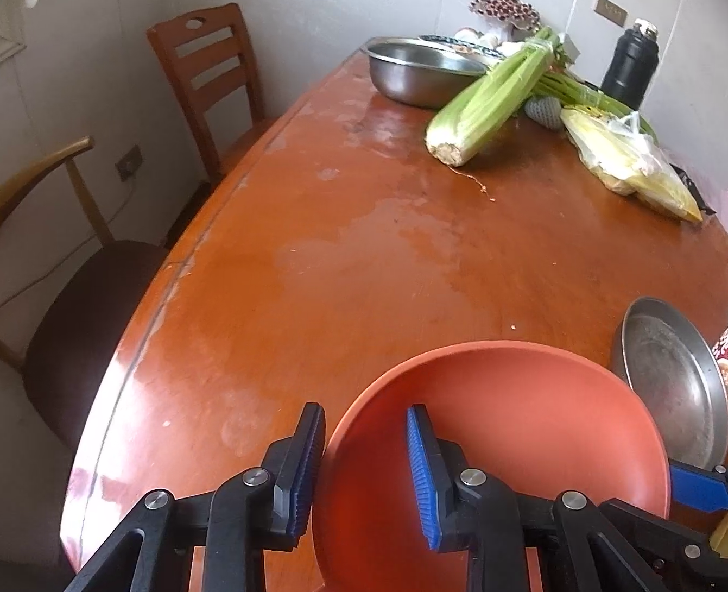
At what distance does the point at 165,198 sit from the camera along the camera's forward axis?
103.2 cm

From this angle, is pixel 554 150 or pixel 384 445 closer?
pixel 384 445

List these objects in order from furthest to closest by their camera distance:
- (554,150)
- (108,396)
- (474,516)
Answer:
(554,150)
(108,396)
(474,516)

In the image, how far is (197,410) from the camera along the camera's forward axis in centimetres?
13.9

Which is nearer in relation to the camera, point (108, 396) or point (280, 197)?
point (108, 396)

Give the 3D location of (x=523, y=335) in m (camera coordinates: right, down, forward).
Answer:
(0.092, 0.021, 0.178)

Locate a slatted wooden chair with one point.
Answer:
(208,80)

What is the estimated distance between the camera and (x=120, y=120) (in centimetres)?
69.9

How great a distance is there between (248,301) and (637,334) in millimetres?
261

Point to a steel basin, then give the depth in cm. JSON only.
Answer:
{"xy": [420, 69], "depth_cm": 31.3}

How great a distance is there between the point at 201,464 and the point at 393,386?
0.094m

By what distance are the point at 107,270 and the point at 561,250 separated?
2.562 ft

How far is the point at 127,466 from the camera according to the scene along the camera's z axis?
0.382ft

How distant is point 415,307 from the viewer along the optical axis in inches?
7.24

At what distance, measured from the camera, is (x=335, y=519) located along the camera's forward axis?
9.3cm

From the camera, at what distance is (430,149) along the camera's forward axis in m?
0.274

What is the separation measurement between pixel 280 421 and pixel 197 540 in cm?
8.2

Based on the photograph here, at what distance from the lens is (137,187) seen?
86.6 cm

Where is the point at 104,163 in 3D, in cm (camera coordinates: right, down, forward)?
(-73.9, -40.0, 69.2)

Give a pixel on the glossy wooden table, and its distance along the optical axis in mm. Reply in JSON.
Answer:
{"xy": [355, 238], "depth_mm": 214}

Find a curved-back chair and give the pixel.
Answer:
(45, 303)

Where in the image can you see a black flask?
(632,69)

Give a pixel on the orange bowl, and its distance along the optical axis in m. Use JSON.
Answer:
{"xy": [512, 444], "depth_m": 0.129}
